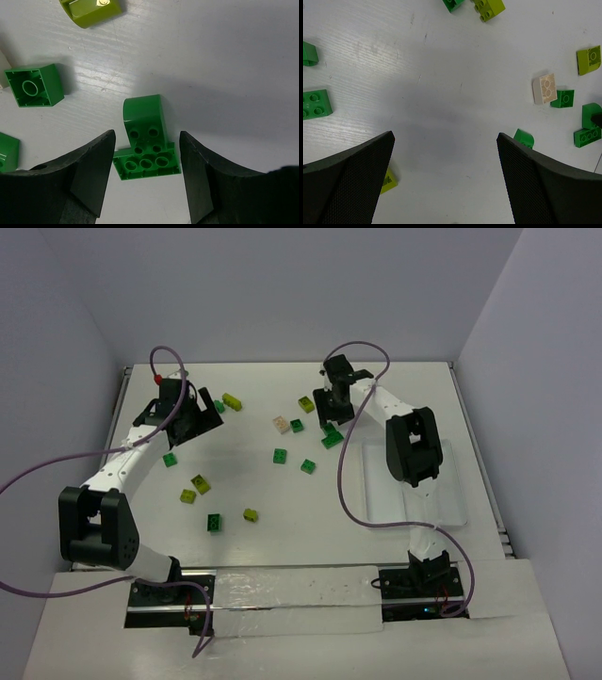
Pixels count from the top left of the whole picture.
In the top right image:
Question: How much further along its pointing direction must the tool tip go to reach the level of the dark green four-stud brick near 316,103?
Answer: Approx. 60 millimeters.

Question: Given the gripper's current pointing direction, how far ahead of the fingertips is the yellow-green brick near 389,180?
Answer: About 7 millimeters along the axis.

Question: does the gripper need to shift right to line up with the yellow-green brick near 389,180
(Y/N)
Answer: N.

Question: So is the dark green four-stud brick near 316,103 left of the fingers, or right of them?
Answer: That's left.

